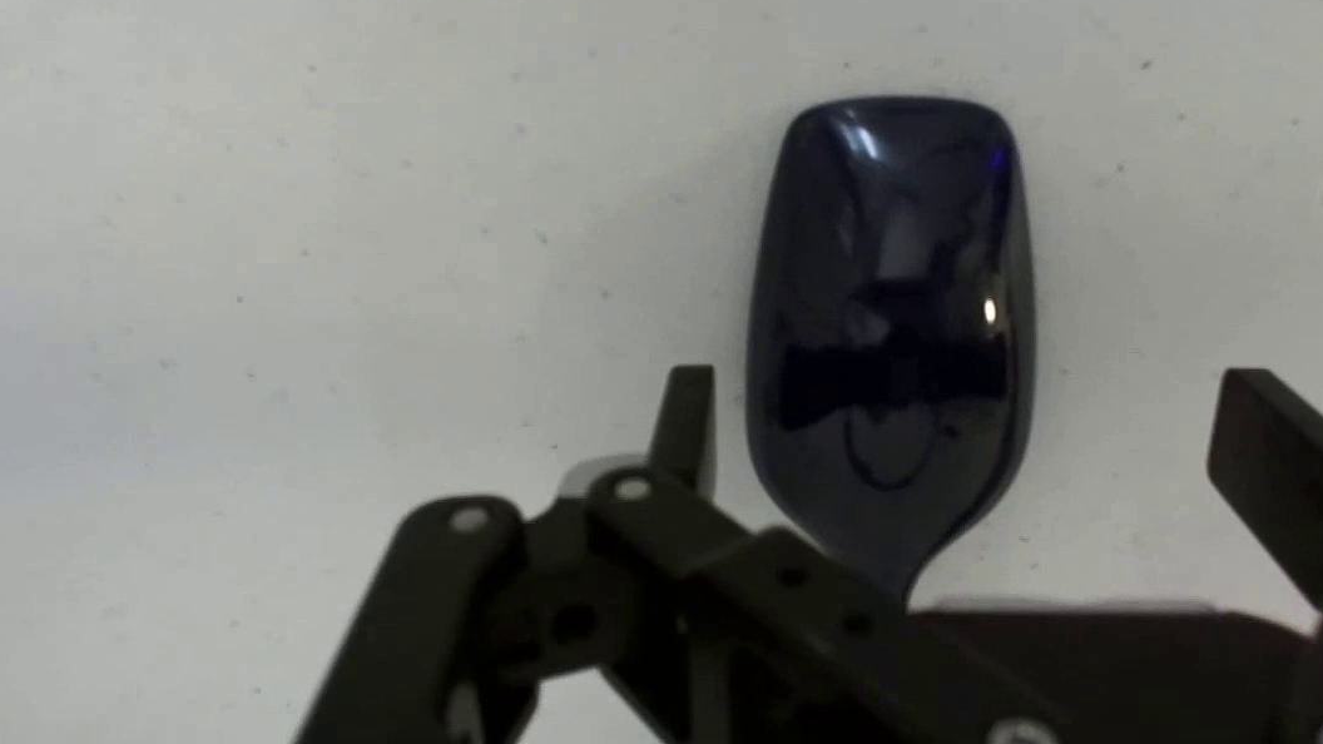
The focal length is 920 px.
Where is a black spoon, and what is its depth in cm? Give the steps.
Position in the image: (890, 326)
Edges: (750, 344), (1033, 352)
Size in pixels = √((1033 − 750)² + (352 − 344)²) = 283 px
Real size ≈ 5.0 cm
Distance = focal length × real size ÷ size in pixels = 920 × 5.0 ÷ 283 = 16.3 cm
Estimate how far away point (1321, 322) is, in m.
0.175
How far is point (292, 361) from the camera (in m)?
0.182
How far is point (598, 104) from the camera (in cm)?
16.3
